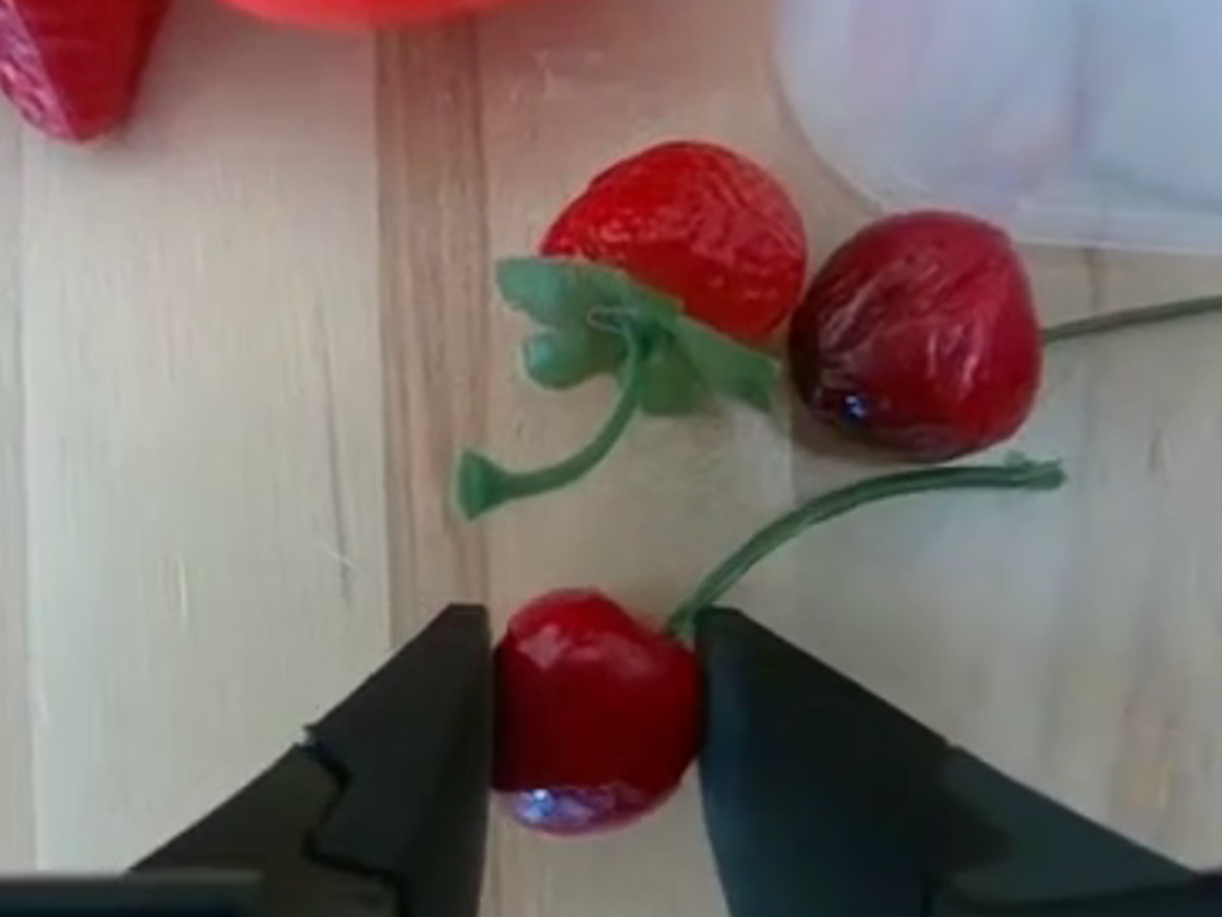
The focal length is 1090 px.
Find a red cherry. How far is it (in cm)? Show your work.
Position in the image: (592, 710)
Opposite edges: (597, 592), (597, 827)
Apparent size = 827 - 592 = 235 px
Real size: about 2.2 cm
Distance = focal length * real size / apparent size = 1090 * 2.2 / 235 = 10.2 cm
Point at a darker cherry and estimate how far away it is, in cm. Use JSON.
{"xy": [918, 334], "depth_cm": 9.6}
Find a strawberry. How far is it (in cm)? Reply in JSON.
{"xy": [683, 243], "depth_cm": 9.9}
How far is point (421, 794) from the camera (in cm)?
6.8
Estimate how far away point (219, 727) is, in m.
0.12
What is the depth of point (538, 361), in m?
0.10
